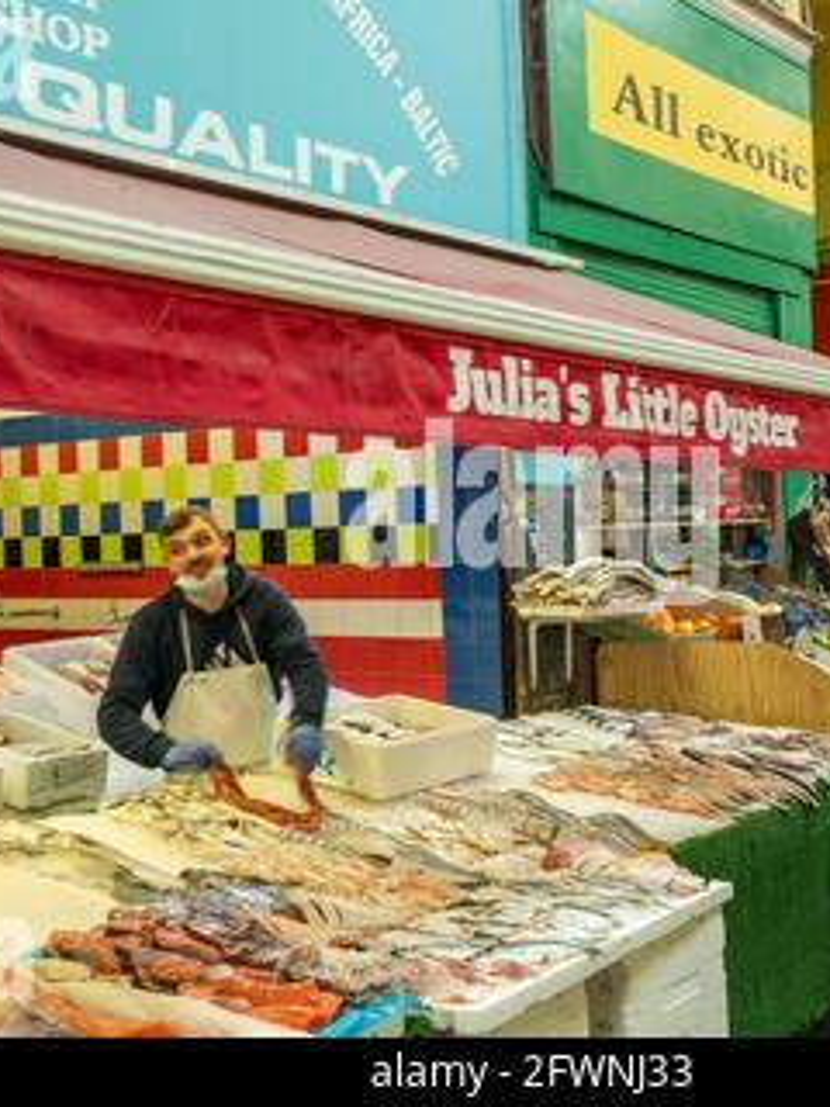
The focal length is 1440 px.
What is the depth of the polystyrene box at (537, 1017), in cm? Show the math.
Edges: (487, 1031), (589, 1031)
Actual size: about 20.9 cm
Size in the image = 589 - 487 = 102 px
Distance from the camera = focal length * actual size / size in the image = 1440 * 20.9 / 102 = 295.1 cm
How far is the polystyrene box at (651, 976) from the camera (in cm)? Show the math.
Edges: (587, 987), (727, 987)
Actual size: about 32.6 cm
Size in the image = 727 - 587 = 140 px
Distance from the camera = focal length * actual size / size in the image = 1440 * 32.6 / 140 = 335.3 cm
